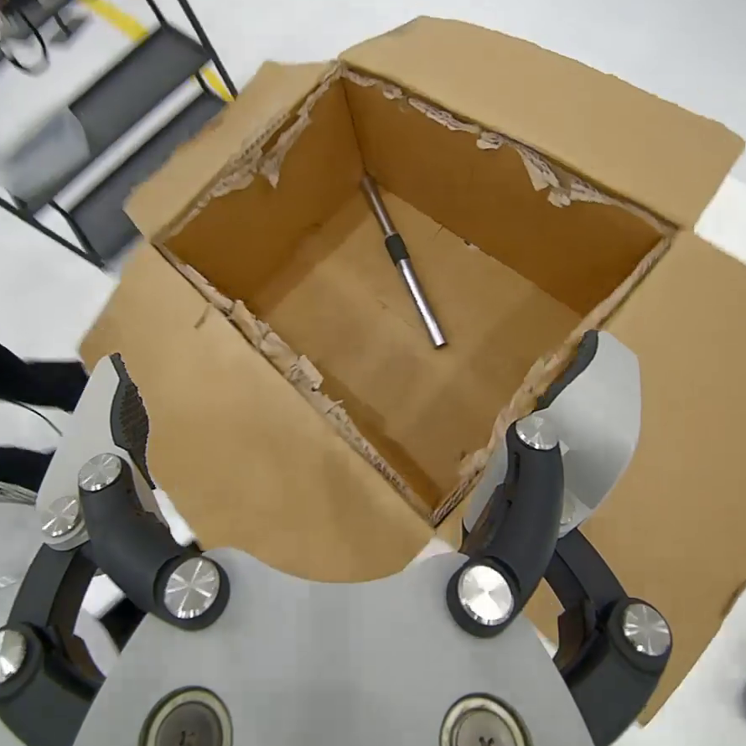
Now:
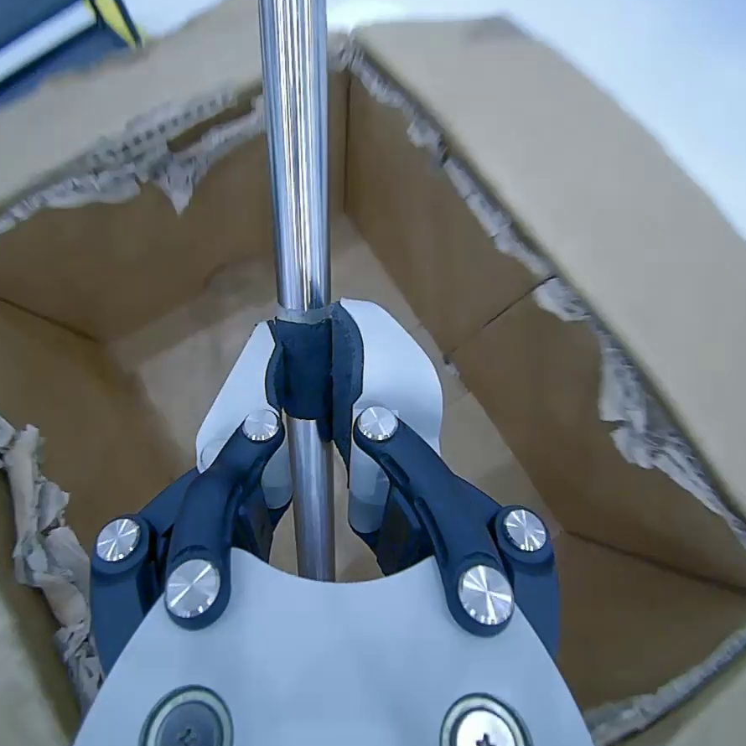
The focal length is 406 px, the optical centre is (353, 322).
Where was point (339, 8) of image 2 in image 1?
hidden
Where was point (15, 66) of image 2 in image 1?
[146, 136]
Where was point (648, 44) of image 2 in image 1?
[696, 9]
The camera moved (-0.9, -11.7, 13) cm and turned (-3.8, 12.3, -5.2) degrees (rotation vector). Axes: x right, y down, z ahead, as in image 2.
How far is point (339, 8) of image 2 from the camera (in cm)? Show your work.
In image 1: hidden, so can't triangulate
Depth by eye ≈ 130.5 cm
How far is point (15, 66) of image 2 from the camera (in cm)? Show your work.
In image 1: (146, 136)
Lens distortion: too large to triangulate
Depth by eye ≈ 118.4 cm
